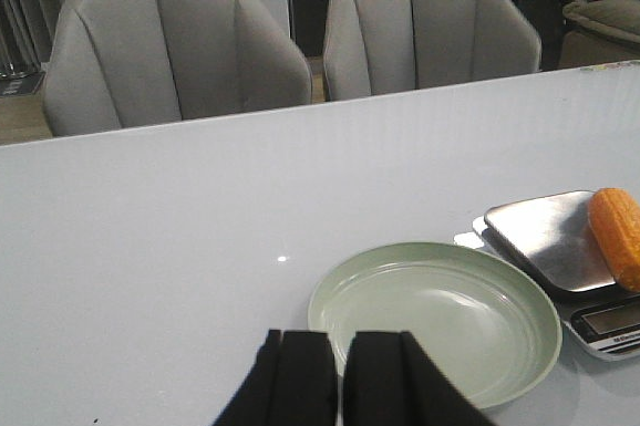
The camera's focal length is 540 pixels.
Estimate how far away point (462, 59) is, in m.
1.263
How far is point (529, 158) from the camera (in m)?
0.730
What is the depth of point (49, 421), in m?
0.394
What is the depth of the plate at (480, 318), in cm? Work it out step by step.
Physical span ≈ 19.7 cm
Edges: (314, 290), (559, 348)
Span in pixels = √((559 - 314)² + (348 - 290)²) = 252 px
Distance from the camera = focal length × physical span / span in pixels = 540 × 19.7 / 252 = 42.2 cm
